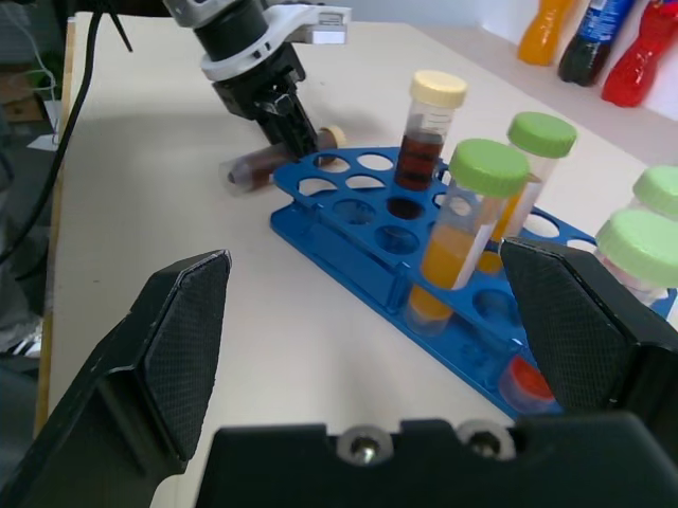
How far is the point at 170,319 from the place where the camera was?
0.07 metres

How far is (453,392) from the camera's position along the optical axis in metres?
0.23

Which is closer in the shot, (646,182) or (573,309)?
(573,309)

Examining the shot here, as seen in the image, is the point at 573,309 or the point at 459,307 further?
the point at 459,307

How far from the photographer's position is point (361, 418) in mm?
216

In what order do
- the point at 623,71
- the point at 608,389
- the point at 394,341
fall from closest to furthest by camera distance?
1. the point at 608,389
2. the point at 394,341
3. the point at 623,71

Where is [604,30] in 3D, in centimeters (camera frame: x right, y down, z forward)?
(41.6, -34.7, 64.7)

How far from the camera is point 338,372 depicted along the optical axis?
0.23m

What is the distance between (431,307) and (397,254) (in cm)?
4.0

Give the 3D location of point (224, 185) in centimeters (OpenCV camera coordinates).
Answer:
(-9.2, -5.6, 34.6)

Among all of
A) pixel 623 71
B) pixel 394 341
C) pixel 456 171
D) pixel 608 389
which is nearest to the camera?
pixel 608 389

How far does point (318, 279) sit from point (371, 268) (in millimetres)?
45

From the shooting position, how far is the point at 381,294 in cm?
25.9

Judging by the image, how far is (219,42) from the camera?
11.05 inches

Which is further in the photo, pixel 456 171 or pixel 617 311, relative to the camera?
pixel 456 171

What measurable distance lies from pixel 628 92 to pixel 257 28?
62.0 centimetres

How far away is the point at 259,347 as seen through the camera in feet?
0.78

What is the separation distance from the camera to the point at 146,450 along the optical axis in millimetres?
65

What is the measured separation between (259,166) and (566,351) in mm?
292

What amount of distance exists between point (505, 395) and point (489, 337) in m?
0.04

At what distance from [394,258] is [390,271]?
0.01m

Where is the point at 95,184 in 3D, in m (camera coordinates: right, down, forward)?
(-0.188, -0.054, 0.327)

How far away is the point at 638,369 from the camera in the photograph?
6.1cm
